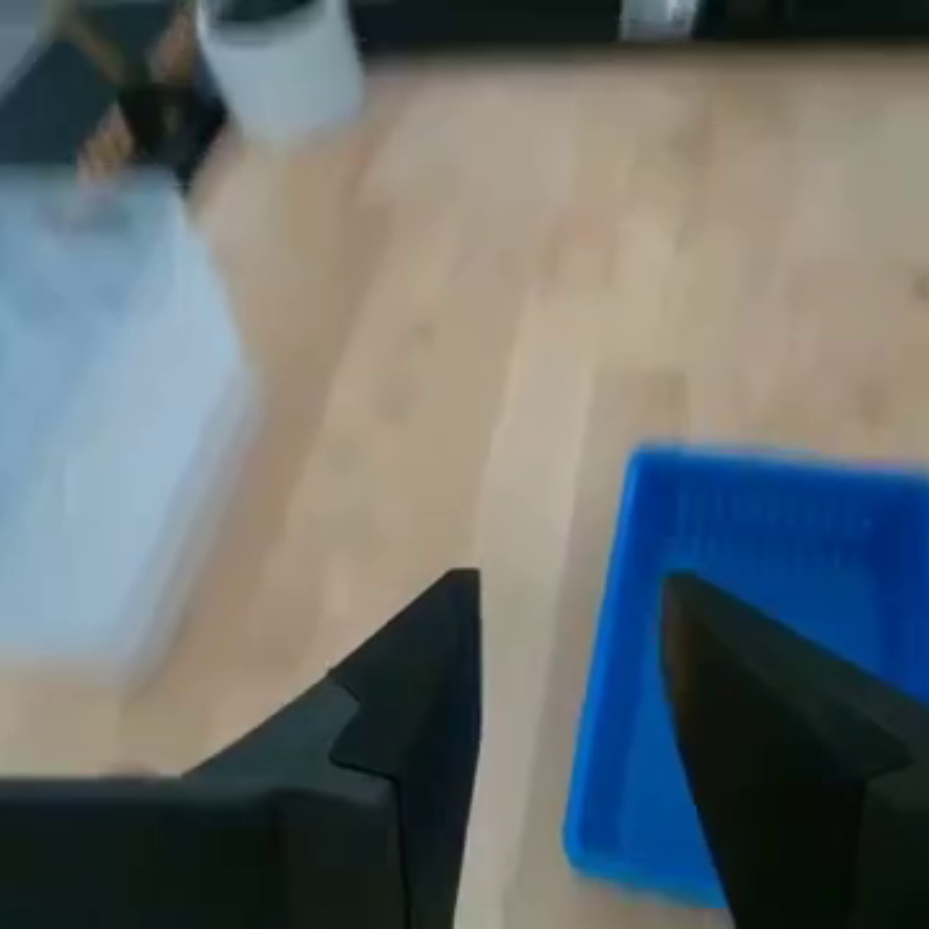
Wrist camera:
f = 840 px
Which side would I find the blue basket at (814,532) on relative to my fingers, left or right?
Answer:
right
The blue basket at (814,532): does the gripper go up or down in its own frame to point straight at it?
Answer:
down
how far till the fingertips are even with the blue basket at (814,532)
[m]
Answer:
0.205
